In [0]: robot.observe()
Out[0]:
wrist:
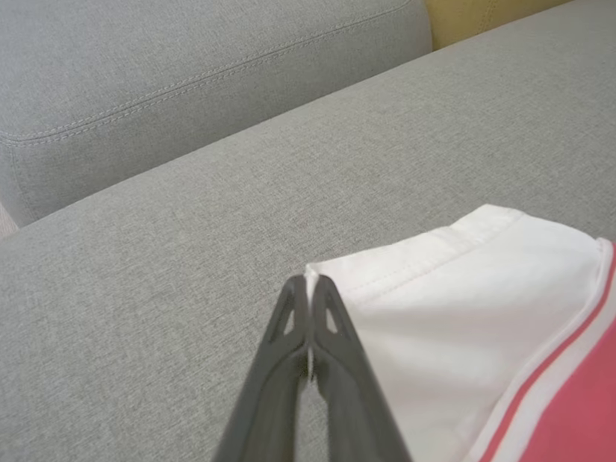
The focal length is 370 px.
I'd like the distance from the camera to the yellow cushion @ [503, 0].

~48.1 cm

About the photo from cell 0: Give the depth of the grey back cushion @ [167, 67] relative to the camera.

~36.1 cm

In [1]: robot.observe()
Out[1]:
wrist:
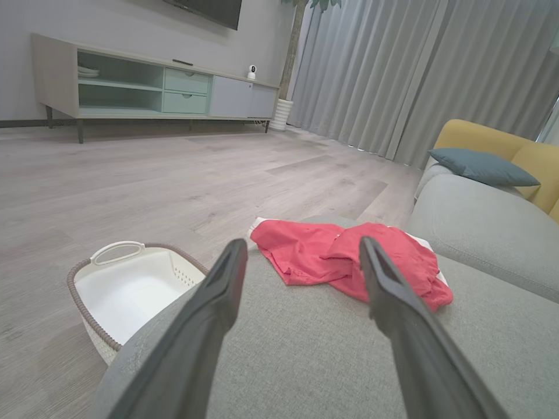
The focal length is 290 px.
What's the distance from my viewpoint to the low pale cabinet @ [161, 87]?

~194.8 cm

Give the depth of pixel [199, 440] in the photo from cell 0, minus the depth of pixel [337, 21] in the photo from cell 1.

-348.3 cm

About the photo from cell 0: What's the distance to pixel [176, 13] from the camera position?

~38.7 cm

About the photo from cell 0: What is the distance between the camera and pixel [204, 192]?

~23.7 cm

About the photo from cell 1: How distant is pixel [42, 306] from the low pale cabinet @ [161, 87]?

~166.0 cm

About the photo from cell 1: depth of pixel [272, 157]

~229.3 cm

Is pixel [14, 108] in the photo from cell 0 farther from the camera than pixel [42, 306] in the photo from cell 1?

no

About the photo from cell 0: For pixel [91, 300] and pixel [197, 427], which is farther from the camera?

pixel [91, 300]

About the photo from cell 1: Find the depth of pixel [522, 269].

~59.3 cm

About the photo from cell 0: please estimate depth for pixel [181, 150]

~37.6 cm

